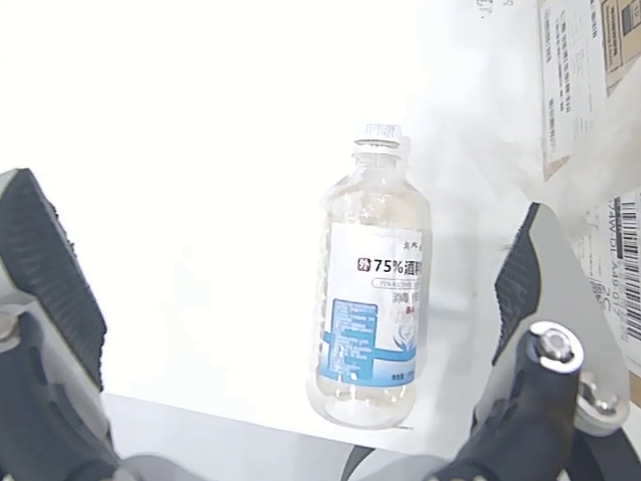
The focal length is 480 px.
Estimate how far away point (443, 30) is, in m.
0.327
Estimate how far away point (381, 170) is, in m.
0.292
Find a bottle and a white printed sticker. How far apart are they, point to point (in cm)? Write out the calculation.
Bottle: pixel (374, 244), depth ≈ 27.1 cm
White printed sticker: pixel (622, 258), depth ≈ 19.5 cm
Offset in the image plane ≈ 9.1 cm
Depth offset = 27.1 − 19.5 = 7.6 cm
Straight-line distance = √(offset in the image plane² + depth offset²) = √(9.1² + 7.6²) = 11.9 cm
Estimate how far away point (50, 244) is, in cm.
10.4
